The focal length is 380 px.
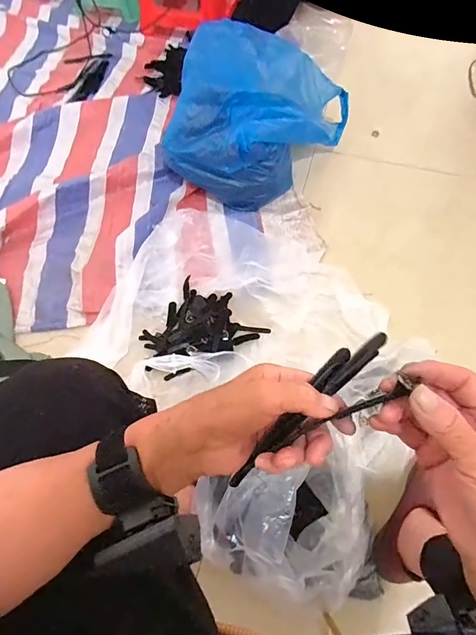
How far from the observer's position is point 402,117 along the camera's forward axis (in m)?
1.091

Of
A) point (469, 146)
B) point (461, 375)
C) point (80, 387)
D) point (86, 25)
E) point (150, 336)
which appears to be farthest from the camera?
point (86, 25)

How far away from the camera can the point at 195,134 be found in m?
0.863

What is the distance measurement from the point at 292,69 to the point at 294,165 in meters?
0.217

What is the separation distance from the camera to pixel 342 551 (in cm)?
54.5

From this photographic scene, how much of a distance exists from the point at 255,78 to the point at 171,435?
85.4cm

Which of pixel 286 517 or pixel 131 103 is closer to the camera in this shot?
pixel 286 517

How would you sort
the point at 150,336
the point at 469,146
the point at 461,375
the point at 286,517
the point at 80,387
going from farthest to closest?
the point at 469,146 > the point at 150,336 > the point at 286,517 > the point at 80,387 > the point at 461,375

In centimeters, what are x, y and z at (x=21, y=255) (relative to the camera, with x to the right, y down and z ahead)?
(-54.1, -15.6, 95.6)

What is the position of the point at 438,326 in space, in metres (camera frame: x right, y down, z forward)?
(0.445, 0.020, 0.848)

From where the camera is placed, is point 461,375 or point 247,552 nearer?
point 461,375

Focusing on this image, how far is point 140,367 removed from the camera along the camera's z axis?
26.23 inches

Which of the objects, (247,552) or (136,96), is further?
(136,96)

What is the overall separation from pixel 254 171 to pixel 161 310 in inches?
14.74

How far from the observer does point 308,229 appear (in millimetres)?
930

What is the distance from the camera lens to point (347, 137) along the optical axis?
41.31 inches

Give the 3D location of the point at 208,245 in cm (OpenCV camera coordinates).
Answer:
(-7.0, -17.1, 91.0)

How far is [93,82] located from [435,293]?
1149mm

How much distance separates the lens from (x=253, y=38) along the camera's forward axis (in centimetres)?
87.0

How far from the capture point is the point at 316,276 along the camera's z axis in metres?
0.854

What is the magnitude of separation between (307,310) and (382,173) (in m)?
0.410

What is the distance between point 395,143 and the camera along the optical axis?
105.9 centimetres

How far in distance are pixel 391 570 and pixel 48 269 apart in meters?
0.904
